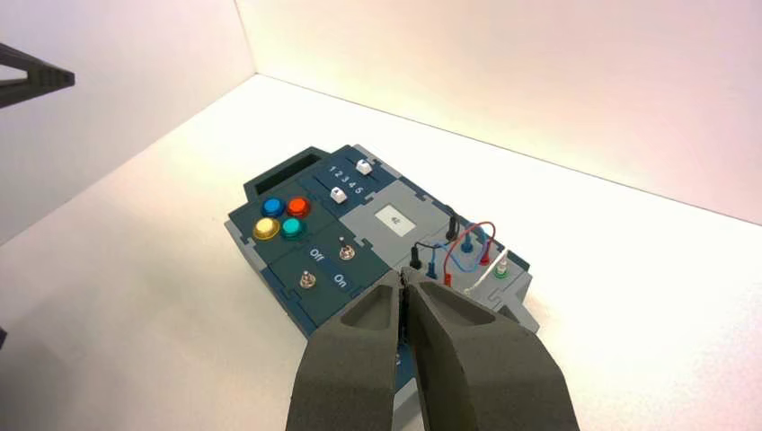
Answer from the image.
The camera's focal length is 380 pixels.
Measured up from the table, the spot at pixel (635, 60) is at 0.187 m.
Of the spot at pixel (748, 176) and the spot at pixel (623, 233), the spot at pixel (748, 176) is higher.
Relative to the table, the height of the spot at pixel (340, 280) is 0.088 m.
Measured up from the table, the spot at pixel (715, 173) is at 0.062 m.
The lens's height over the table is 0.438 m.
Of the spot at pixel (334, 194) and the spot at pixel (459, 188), the spot at pixel (459, 188) is lower.
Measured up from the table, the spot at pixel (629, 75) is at 0.167 m.
